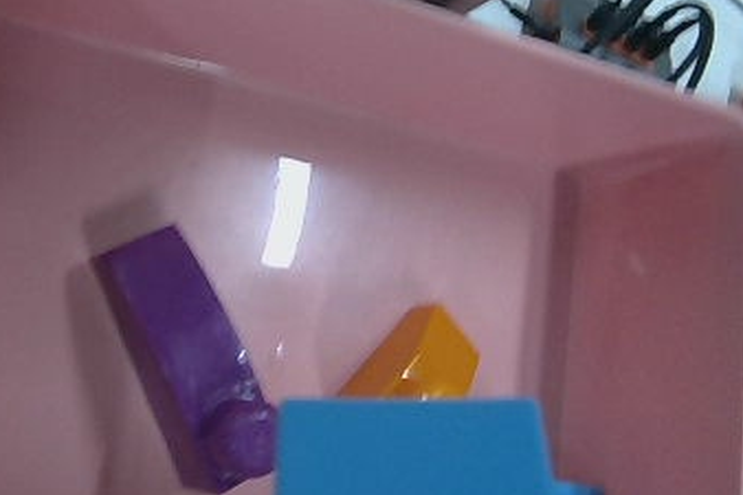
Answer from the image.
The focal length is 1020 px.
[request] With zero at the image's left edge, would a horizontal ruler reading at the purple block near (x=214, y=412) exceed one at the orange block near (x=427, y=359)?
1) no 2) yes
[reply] 1
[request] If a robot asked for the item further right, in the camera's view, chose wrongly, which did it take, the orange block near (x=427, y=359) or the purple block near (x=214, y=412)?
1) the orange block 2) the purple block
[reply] 2
